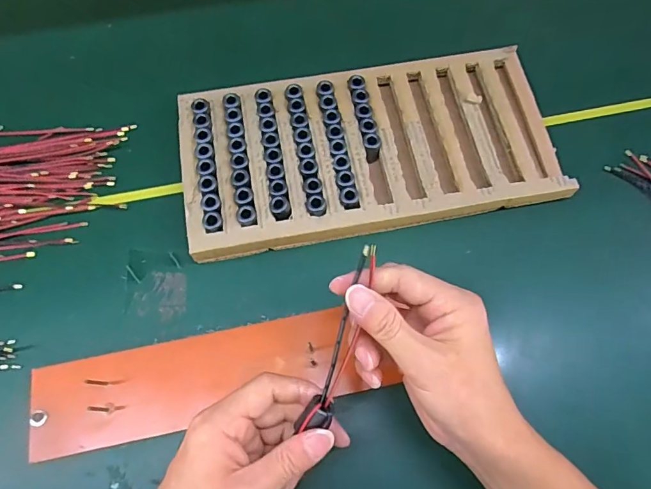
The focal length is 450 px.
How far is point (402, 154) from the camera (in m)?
0.42
